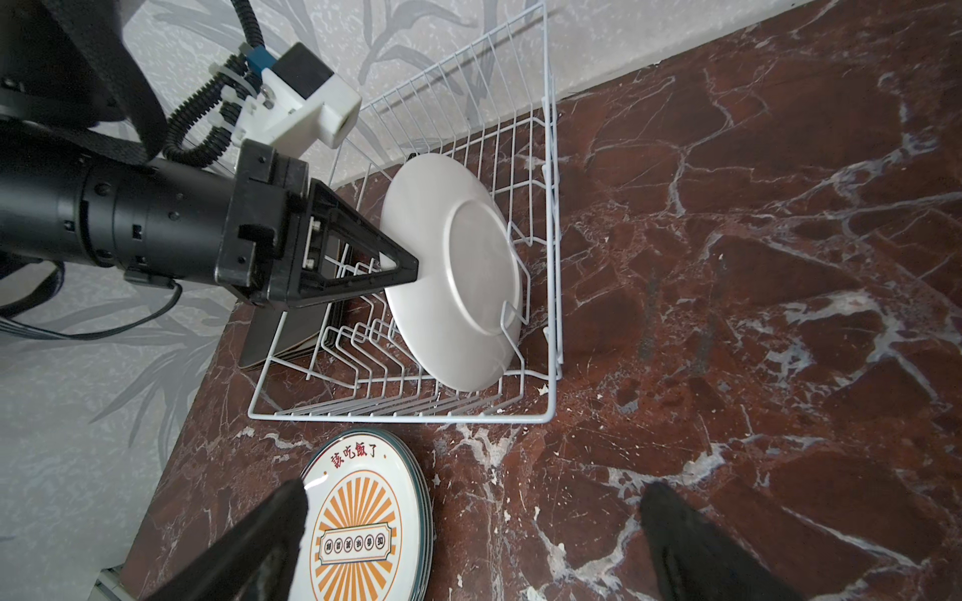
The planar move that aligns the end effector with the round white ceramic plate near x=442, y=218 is 1.8 cm to the left and 2.1 cm up.
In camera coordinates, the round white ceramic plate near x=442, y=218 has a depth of 27.7 cm.
